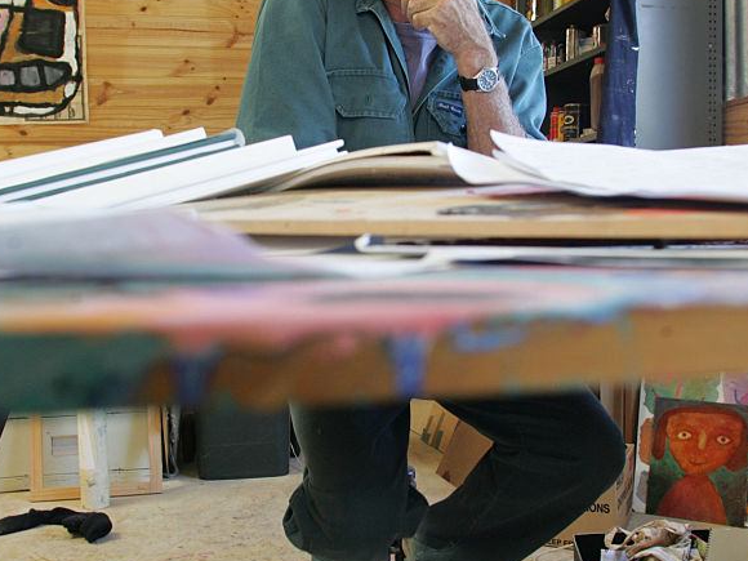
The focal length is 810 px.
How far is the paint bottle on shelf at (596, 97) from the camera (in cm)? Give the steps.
Edge pixels: (599, 56), (594, 138)
Real span ≈ 32.3 cm
Span in the image = √((599 - 594)² + (138 - 56)²) = 82 px
Depth = focal length · real span / span in the image = 810 · 32.3 / 82 = 319.1 cm
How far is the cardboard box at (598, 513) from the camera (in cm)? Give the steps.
Edge pixels: (633, 445), (551, 546)
Real span ≈ 33.6 cm
Span in the image = √((633 - 551)² + (546 - 445)²) = 130 px
Depth = focal length · real span / span in the image = 810 · 33.6 / 130 = 209.4 cm
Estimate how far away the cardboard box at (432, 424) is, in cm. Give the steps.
Edge pixels: (413, 411), (451, 436)
Real span ≈ 18.9 cm
Span in the image = √((451 - 413)² + (436 - 411)²) = 45 px
Depth = focal length · real span / span in the image = 810 · 18.9 / 45 = 340.2 cm
